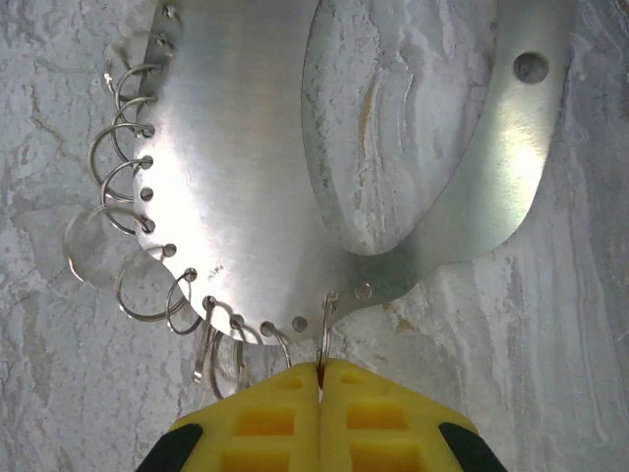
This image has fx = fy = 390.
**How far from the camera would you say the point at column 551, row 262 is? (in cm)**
10.5 centimetres

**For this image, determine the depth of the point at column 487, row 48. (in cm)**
11.2 centimetres

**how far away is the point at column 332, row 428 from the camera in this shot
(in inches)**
2.4 inches

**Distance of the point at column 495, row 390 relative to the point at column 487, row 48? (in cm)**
9.8 centimetres

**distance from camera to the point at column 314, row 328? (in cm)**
10.9 centimetres

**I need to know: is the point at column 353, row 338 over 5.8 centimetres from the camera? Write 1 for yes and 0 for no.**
1

